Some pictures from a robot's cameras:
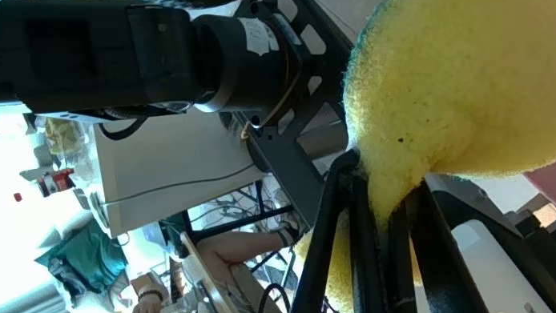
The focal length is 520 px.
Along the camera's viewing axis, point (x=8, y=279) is 4.21m out.
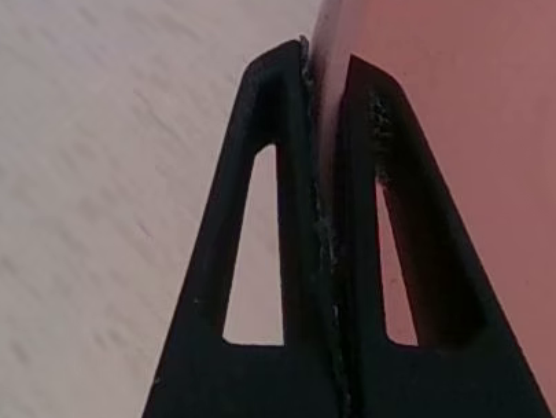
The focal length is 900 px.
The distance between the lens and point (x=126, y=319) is 0.26m.
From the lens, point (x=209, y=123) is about 0.25m away.
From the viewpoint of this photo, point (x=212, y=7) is 0.24m away.
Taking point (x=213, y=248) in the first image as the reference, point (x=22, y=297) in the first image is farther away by 2.33m.
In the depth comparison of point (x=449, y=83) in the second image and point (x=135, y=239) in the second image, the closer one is point (x=449, y=83) in the second image.
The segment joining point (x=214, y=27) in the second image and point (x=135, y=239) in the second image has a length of 0.06m.
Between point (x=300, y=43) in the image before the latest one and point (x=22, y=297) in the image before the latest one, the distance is 4.65m.
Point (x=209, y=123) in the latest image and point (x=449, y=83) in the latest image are 0.10m apart.
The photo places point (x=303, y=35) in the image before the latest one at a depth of 0.49m.
